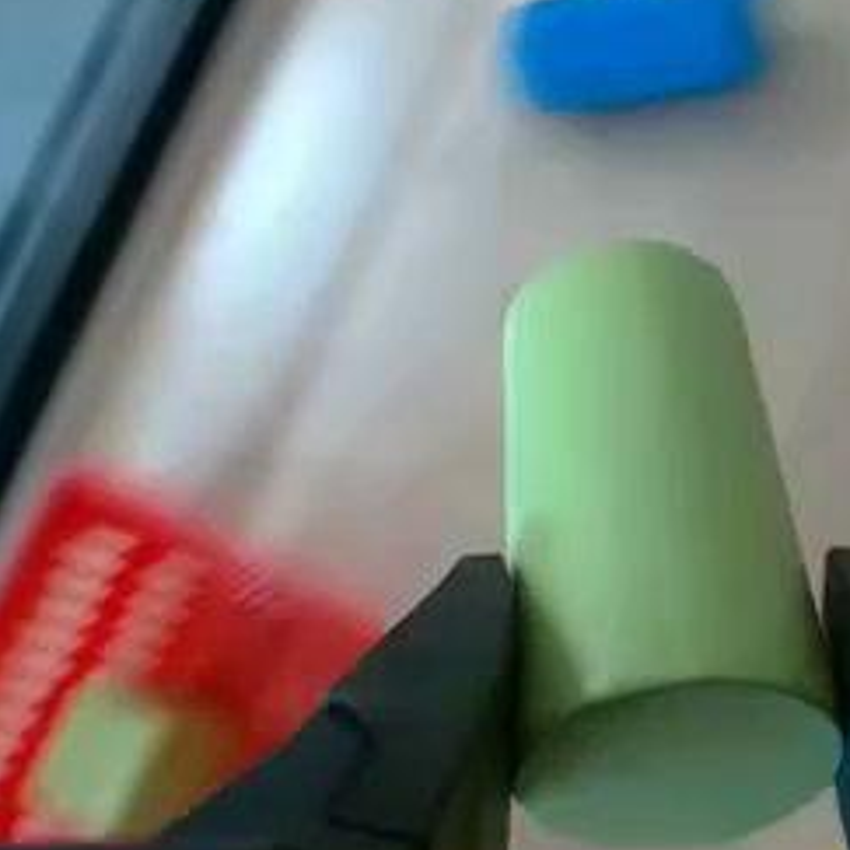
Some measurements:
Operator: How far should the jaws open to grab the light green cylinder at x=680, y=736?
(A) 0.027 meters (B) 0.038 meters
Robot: A
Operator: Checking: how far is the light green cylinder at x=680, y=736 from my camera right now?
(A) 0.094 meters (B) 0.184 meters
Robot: A
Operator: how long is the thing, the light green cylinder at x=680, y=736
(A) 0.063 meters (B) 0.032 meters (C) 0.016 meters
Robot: A
